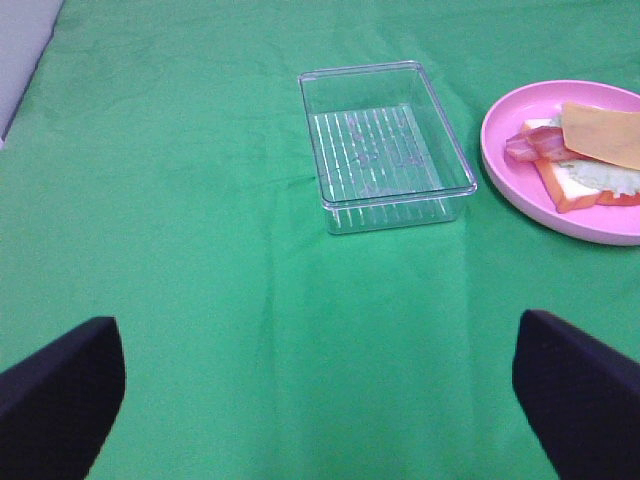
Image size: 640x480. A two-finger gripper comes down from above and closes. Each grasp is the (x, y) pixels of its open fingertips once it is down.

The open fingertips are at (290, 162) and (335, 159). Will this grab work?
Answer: Yes

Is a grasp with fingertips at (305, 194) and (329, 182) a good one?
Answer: Yes

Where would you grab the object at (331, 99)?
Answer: [[411, 139], [462, 139]]

